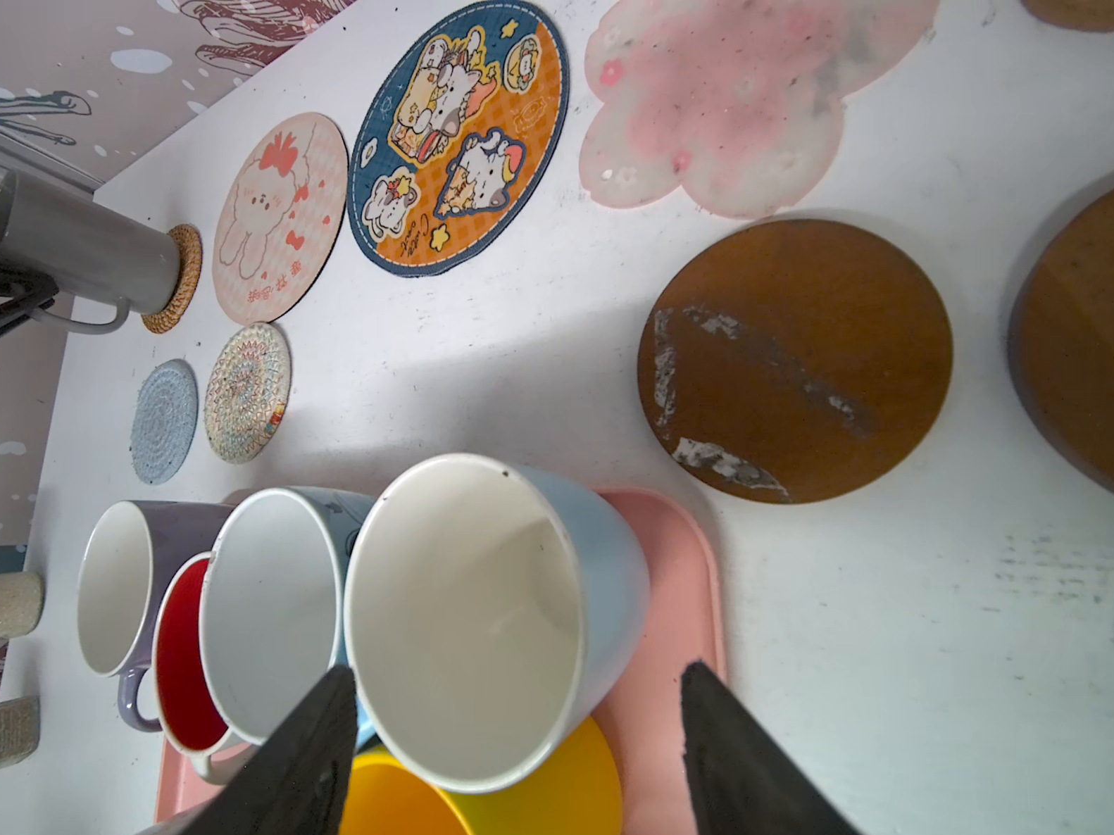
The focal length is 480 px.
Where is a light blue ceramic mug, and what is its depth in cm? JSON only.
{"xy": [608, 577], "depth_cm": 12.9}
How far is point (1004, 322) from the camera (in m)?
0.167
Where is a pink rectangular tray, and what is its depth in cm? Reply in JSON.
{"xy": [680, 584], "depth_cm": 20.1}
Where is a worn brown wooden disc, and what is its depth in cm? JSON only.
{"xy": [796, 359], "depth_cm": 18.8}
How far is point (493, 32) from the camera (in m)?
0.313
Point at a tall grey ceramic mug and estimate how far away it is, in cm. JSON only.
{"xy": [87, 250], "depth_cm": 39.9}
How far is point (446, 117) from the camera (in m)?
0.321
